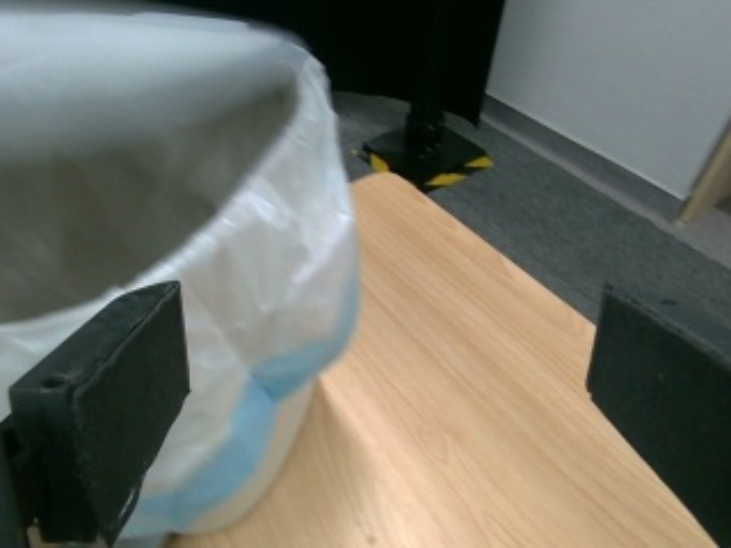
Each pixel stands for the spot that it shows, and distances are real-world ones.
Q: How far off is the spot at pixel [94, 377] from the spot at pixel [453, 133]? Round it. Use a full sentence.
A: In the real scene, the spot at pixel [453, 133] and the spot at pixel [94, 377] are separated by 71 inches, point to point.
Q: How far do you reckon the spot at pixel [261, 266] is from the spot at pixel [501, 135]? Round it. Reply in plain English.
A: Straight-line distance, the spot at pixel [261, 266] to the spot at pixel [501, 135]: 68 inches.
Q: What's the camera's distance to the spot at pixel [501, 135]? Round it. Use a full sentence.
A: The photo places the spot at pixel [501, 135] at a depth of 69 inches.
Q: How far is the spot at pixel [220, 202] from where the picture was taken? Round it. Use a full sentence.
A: The distance between the lens and the spot at pixel [220, 202] is 13 inches.
